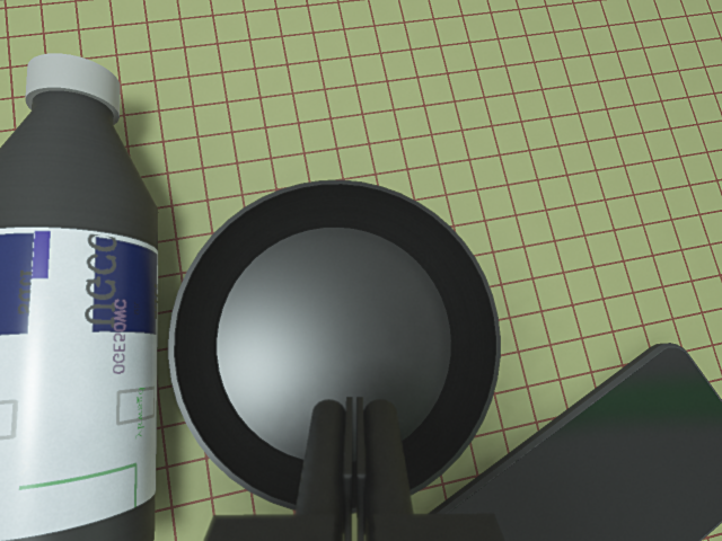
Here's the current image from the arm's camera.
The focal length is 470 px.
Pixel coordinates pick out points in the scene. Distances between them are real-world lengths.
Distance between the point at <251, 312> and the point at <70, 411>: 0.07 m
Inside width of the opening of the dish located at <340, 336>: 0.11 m
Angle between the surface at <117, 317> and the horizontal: 55°
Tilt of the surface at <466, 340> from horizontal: 68°
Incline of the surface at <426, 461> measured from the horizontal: 77°
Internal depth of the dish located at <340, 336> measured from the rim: 0.03 m
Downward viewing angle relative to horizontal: 78°
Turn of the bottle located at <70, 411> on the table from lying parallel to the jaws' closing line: 86°
